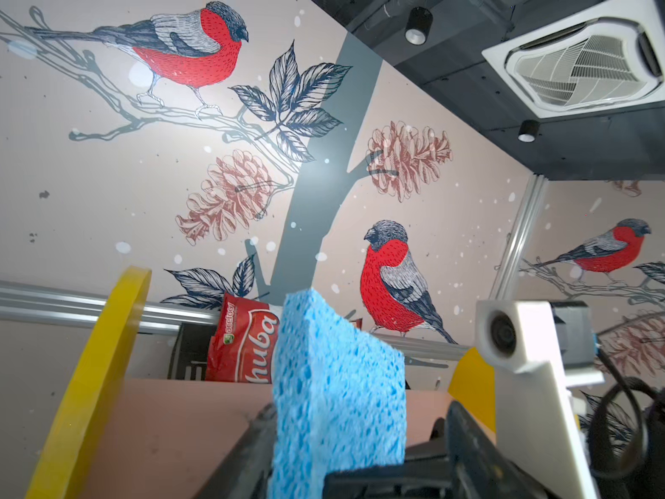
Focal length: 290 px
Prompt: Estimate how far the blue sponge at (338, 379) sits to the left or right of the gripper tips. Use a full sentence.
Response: The left/right gap between the gripper fingers and the blue sponge at (338, 379) measures 0.008 metres to the left.

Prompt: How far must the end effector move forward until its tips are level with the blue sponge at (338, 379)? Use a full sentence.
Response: The fingertips would come level with the blue sponge at (338, 379) after a forward move of 0.022 metres.

